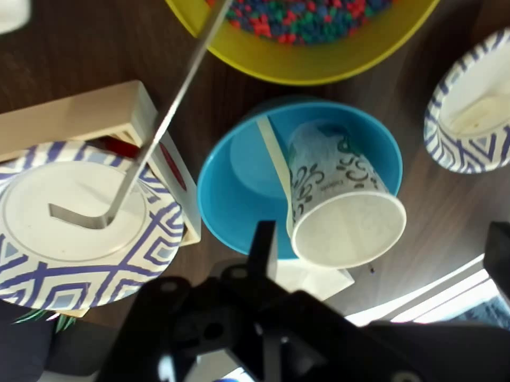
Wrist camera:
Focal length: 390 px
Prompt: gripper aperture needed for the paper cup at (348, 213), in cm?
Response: 7.3 cm.

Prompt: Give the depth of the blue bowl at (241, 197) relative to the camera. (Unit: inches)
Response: 15.0 in.

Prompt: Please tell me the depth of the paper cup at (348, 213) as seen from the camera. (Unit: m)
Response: 0.350 m.

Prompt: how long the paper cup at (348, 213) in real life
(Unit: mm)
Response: 119 mm.

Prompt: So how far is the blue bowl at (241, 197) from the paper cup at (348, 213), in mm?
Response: 106 mm.

